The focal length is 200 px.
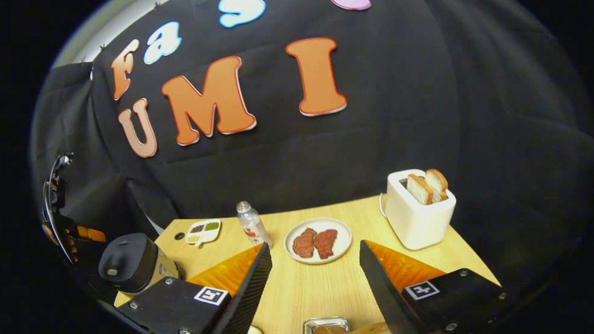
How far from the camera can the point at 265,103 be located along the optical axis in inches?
24.65

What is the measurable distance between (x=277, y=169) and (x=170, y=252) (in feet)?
2.075

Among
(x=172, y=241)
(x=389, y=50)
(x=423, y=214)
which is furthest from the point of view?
(x=172, y=241)

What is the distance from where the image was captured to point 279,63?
56.1 centimetres

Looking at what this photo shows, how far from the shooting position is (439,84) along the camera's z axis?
516 millimetres

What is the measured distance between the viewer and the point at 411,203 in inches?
14.90

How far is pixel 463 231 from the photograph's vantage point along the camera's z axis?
0.596 meters

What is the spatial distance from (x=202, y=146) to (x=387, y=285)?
0.791m

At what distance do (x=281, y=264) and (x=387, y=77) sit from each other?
30.11 inches

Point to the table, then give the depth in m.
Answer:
[309,288], 0.388 m

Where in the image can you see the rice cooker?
(125,261)

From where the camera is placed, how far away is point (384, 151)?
0.669 metres

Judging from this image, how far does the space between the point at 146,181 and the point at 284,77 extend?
3.390ft

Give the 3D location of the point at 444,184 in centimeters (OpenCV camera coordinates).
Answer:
(34.2, 5.1, 35.1)

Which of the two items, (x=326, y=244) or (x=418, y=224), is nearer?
(x=418, y=224)

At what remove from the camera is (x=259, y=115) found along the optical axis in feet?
2.118

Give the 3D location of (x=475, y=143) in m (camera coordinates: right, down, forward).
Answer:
(0.690, -0.096, 0.502)

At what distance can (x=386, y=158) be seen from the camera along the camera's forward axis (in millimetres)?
679

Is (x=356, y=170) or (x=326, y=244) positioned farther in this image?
(x=356, y=170)
